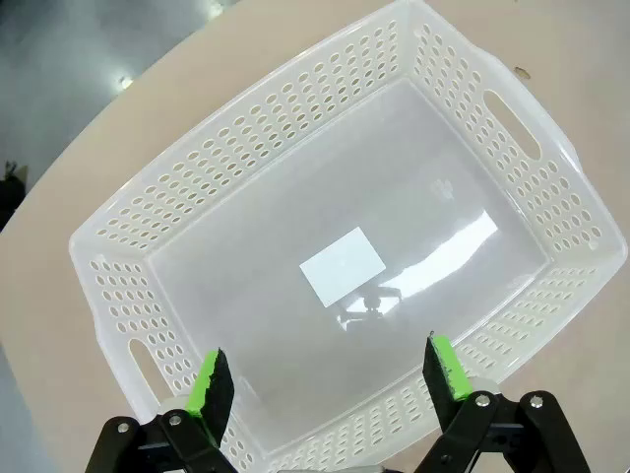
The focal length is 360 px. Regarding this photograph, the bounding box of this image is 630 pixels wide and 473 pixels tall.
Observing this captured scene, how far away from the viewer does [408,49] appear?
22.6 cm

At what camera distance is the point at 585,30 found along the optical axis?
238 mm

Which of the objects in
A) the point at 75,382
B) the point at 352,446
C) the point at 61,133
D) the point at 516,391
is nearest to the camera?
the point at 352,446

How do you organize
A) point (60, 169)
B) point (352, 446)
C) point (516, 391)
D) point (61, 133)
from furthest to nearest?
point (61, 133) → point (60, 169) → point (516, 391) → point (352, 446)

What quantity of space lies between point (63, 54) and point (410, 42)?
7.122ft

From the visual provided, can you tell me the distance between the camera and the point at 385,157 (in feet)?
0.820

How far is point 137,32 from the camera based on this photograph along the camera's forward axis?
1.394m

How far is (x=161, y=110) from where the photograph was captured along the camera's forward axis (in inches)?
11.21

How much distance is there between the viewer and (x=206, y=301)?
0.838 ft

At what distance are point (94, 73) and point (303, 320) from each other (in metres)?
1.814

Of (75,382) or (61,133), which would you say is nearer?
(75,382)

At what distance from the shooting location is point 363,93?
0.829ft

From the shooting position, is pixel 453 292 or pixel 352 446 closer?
pixel 352 446

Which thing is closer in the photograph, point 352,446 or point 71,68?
point 352,446

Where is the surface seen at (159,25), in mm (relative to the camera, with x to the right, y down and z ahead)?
(-737, -1028, 1374)

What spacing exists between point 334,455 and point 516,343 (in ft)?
0.402

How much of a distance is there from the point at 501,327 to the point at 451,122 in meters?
0.152

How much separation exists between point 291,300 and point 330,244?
0.154 ft

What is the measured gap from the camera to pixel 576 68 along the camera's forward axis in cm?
23.5

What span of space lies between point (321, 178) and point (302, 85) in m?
0.071

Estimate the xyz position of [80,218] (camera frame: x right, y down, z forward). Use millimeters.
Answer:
(-219, -21, 284)

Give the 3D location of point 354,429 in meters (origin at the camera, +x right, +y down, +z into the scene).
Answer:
(0.026, 0.122, 0.209)

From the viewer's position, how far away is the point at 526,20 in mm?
248
